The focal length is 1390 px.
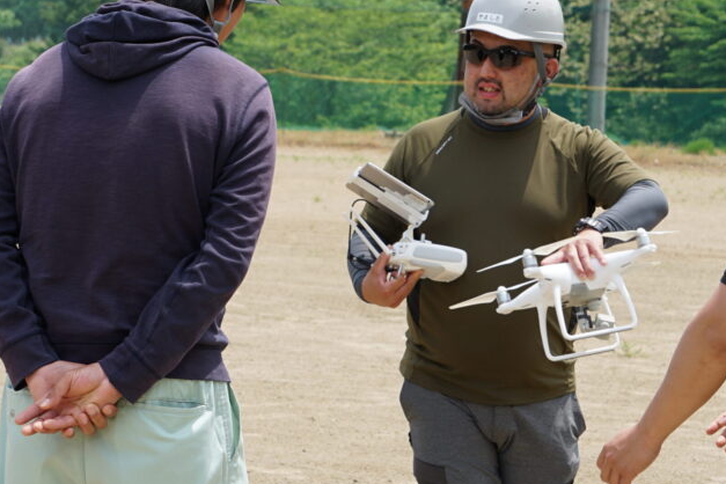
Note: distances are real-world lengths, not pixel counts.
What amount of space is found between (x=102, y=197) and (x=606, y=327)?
1474 millimetres

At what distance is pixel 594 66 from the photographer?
30.6 meters

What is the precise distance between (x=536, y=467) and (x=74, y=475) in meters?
1.69

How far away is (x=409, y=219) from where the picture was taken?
4282mm

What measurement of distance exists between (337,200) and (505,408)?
55.5ft

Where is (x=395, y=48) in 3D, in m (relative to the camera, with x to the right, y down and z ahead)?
(1.30, -7.80, 55.74)

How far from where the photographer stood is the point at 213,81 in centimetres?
325

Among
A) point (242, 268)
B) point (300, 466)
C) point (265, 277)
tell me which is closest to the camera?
point (242, 268)

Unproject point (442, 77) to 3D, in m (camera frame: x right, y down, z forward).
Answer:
(3.15, -6.50, 54.62)

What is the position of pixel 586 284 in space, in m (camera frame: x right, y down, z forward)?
(0.61, 0.11, 3.77)

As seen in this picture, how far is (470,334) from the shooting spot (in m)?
4.40

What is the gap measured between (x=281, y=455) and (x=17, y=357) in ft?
15.4

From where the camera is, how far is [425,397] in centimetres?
449

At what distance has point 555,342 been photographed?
4457 millimetres

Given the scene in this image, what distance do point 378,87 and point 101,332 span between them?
41.6 metres

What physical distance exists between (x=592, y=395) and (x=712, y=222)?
11416mm

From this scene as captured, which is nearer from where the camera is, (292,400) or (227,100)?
(227,100)

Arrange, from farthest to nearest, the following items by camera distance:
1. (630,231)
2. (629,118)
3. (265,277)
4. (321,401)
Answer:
1. (629,118)
2. (265,277)
3. (321,401)
4. (630,231)

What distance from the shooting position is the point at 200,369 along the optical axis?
3296mm

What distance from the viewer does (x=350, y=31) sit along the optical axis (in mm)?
56068

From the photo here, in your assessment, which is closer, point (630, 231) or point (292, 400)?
point (630, 231)

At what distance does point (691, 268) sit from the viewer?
1557 cm

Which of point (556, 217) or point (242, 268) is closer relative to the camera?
point (242, 268)
